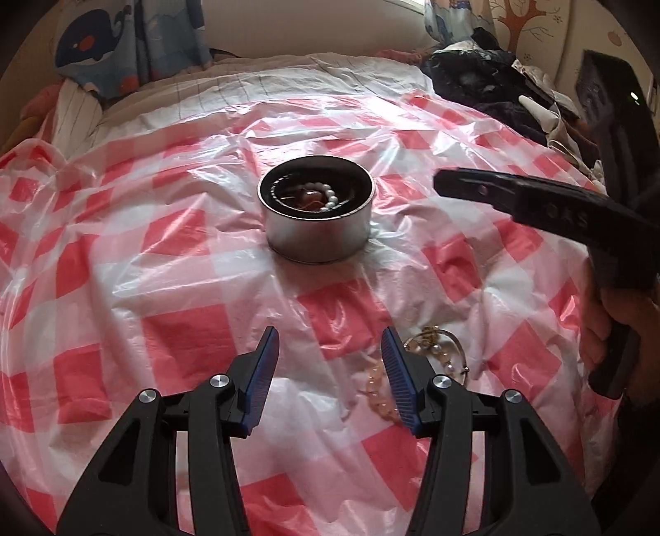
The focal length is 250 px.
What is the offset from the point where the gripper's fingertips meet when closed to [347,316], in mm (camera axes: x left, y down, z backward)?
(-13, -2, -40)

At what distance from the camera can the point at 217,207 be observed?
0.217m

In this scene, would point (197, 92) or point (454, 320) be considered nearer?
point (454, 320)

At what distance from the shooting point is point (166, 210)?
0.651 ft

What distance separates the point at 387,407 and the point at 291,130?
0.364 m

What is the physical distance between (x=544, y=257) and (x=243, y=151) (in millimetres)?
374

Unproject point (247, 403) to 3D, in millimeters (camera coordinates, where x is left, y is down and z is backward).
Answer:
(26, 43, -71)

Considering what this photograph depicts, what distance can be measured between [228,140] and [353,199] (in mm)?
224

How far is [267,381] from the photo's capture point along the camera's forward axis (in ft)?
0.309

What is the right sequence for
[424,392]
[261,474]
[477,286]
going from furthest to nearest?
[477,286] → [261,474] → [424,392]

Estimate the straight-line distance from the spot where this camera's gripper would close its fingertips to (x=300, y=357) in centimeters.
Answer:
2.9

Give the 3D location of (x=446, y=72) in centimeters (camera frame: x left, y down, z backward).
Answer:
(-37.2, -62.1, -55.9)

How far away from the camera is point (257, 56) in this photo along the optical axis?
0.674m

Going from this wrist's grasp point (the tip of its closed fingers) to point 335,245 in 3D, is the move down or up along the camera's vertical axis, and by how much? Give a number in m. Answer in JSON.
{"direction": "up", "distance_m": 0.053}

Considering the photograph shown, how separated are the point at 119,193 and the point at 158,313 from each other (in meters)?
0.182

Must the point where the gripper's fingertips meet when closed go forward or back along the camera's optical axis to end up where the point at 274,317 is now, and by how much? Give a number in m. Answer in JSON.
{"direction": "forward", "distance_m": 0.025}

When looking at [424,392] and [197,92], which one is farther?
[197,92]

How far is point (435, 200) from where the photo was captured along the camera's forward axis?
0.811 ft

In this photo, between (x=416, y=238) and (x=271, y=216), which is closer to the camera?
(x=271, y=216)

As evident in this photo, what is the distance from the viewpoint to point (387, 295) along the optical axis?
184mm

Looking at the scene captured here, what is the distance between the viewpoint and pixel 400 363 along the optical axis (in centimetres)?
8.9

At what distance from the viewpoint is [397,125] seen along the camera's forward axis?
38.5 cm

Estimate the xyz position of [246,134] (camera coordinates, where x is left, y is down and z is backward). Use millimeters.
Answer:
(115, -188, -308)

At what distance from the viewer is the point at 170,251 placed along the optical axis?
163mm

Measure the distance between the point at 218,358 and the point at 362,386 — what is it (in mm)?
87

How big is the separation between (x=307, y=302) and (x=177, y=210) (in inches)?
5.78

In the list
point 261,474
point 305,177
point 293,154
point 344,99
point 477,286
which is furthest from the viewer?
point 344,99
